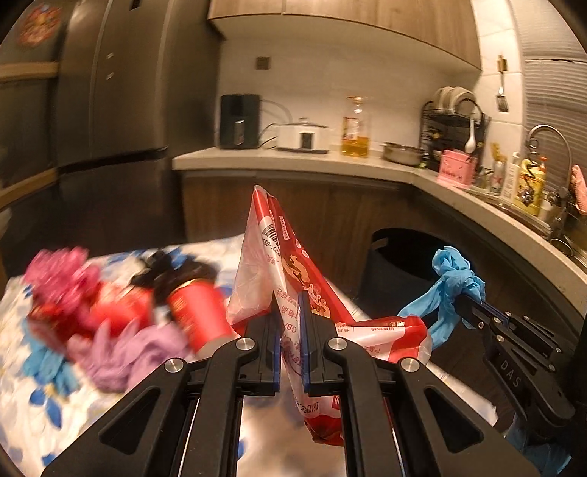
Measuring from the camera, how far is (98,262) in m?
0.381

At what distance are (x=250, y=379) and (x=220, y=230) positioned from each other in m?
0.959

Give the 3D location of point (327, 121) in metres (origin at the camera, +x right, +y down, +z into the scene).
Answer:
(0.205, -0.698, 1.267)

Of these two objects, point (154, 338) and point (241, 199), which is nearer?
point (154, 338)

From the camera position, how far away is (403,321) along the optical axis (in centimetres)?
10.8

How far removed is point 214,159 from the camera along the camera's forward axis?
83.0cm

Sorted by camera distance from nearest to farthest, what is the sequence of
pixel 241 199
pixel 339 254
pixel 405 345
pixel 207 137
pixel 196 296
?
pixel 405 345
pixel 196 296
pixel 241 199
pixel 339 254
pixel 207 137

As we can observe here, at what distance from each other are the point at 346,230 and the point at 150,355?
2.892 feet

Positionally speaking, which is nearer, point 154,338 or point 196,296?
point 154,338

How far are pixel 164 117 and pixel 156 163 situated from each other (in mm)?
182

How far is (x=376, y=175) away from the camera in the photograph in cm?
85.7

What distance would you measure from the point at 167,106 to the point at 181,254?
0.629 meters

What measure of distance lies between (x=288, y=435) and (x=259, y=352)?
6.84 inches

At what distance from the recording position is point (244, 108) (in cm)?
104.5

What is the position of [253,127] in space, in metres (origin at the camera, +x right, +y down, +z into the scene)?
(-0.202, -0.570, 1.098)

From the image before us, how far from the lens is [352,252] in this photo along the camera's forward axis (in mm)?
1027

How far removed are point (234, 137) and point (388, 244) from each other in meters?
0.898

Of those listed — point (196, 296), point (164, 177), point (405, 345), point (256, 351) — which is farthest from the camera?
point (164, 177)

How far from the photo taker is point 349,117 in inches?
42.51

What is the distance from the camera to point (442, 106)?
0.974 meters

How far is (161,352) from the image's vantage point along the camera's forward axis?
0.206 metres

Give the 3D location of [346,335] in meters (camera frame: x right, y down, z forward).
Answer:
(0.026, 0.047, 0.104)
